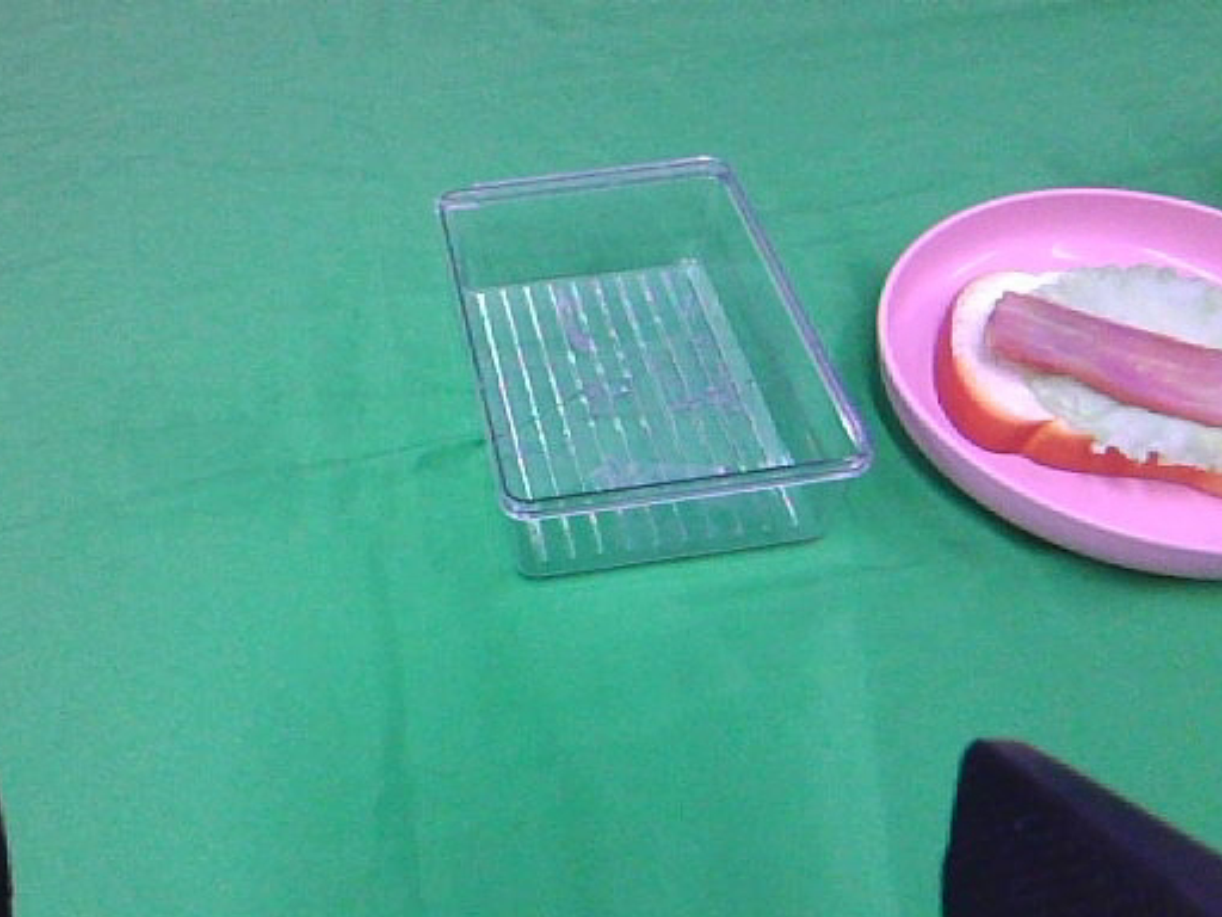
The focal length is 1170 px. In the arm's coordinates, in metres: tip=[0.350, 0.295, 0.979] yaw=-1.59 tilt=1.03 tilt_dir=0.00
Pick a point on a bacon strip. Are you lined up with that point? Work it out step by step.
Bacon strip: at (1156, 371)
Spot straight below the gripper: below the picture
Error right in the picture ≈ 0.265 m
Error up in the picture ≈ 0.282 m
Picture right, in the arm's axes = (cos(yaw), sin(yaw)) = (cos(-1.59), sin(-1.59)) = (-0.019, -1.000)
Picture up, in the arm's axes = (-sin(yaw), cos(yaw)) = (1.000, -0.019)
Move = error right * picture right + error up * picture up = 0.265 * (-0.019, -1.000) + 0.282 * (1.000, -0.019) = (0.277, -0.270) m
Target = tip + move = (0.350, 0.295) + (0.277, -0.270) = (0.627, 0.025) m
Length of the move = sqrt(0.277^2 + (-0.270)^2) = 0.387 m
Lined up (within 0.02 m)? 0.387 >= 0.02, so no
